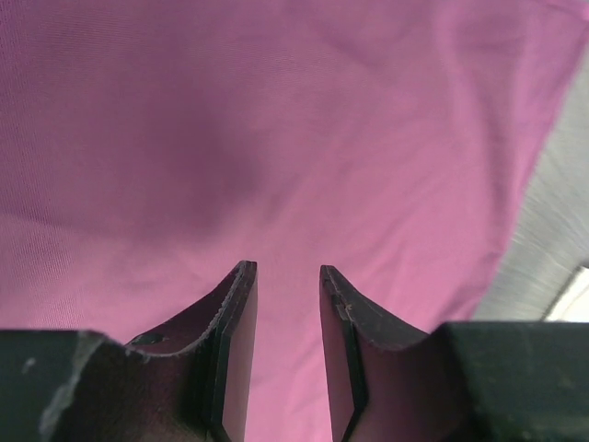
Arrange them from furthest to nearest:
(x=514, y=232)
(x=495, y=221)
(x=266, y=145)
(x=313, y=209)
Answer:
1. (x=514, y=232)
2. (x=495, y=221)
3. (x=313, y=209)
4. (x=266, y=145)

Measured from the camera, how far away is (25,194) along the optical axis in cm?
11.9

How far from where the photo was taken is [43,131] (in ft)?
0.38

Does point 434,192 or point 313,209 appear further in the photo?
point 434,192

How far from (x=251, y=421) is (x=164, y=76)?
0.23m

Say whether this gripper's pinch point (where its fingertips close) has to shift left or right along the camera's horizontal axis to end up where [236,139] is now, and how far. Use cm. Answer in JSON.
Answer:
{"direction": "left", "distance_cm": 2.1}

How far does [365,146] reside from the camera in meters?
0.20

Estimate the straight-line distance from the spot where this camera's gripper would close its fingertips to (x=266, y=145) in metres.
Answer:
0.06

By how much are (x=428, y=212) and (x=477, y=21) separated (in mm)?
119

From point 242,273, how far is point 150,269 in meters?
0.05

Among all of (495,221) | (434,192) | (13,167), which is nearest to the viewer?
(13,167)

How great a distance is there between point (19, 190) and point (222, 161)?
0.234 ft

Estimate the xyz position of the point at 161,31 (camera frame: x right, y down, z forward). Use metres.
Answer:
(-0.045, -0.064, 0.120)

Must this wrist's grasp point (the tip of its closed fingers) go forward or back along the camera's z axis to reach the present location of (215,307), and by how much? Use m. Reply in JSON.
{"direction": "back", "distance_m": 0.054}

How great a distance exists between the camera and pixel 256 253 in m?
0.19

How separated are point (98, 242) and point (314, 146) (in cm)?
10.3

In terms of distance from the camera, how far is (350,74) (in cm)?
16.9

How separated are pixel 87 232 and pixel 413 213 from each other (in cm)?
19.4

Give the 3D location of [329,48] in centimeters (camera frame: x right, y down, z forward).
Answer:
(1.5, -7.6, 15.7)

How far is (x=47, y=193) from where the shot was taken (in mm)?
123

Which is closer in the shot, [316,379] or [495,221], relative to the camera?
[316,379]

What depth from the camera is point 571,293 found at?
21.44 inches

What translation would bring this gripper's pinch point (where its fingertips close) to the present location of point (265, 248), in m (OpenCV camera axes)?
(-0.012, -0.005, 0.038)

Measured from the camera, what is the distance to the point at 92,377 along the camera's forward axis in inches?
1.33

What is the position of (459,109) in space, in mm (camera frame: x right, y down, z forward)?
(103, -71, 224)

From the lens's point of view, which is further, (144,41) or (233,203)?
(233,203)

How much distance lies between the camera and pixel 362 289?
253mm
